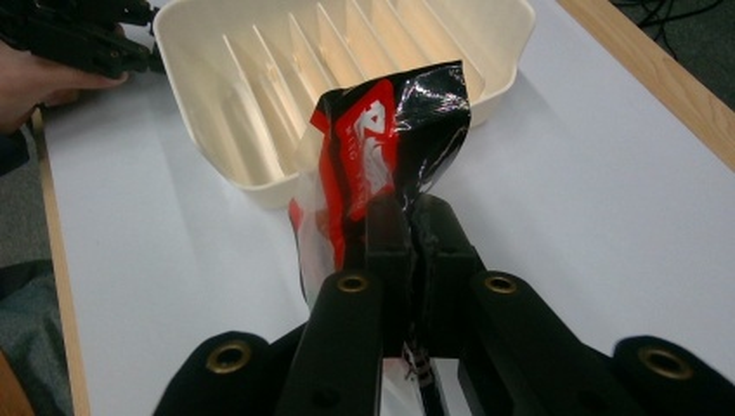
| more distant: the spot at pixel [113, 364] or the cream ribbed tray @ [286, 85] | cream ribbed tray @ [286, 85] |
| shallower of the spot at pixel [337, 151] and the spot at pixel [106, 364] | spot at pixel [337, 151] |
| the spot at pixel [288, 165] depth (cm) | 30 |
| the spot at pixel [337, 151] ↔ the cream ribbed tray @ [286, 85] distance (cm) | 23 |
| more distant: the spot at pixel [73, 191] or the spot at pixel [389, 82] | spot at pixel [73, 191] |
